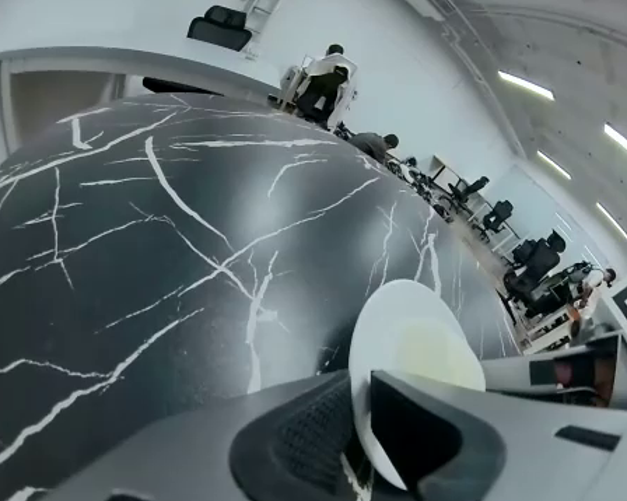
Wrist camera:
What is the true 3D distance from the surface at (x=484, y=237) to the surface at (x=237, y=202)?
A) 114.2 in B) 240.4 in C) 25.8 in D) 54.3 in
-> B
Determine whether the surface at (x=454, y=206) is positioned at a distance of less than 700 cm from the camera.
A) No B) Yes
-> B
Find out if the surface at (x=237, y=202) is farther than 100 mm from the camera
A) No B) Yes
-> B
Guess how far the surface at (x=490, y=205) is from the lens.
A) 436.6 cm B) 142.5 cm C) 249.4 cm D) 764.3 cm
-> A
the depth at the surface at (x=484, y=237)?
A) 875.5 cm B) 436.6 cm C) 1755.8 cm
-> B
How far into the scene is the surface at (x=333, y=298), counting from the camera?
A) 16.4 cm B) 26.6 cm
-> A
